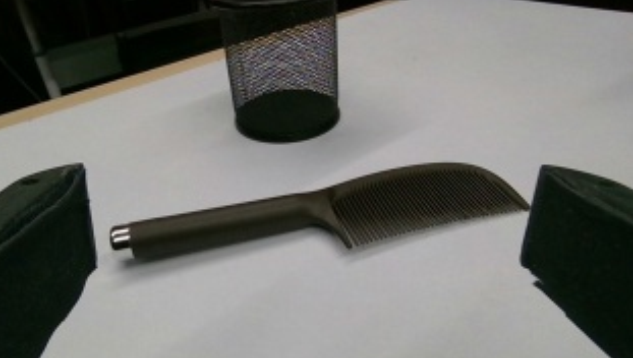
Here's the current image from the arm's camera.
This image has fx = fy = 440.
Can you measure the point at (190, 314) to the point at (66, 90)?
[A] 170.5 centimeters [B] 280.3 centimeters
[A] 170.5 centimeters
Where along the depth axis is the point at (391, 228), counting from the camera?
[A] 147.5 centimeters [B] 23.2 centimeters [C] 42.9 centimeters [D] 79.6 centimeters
[B] 23.2 centimeters
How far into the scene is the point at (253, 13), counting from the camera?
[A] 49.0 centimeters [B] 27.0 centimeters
[B] 27.0 centimeters
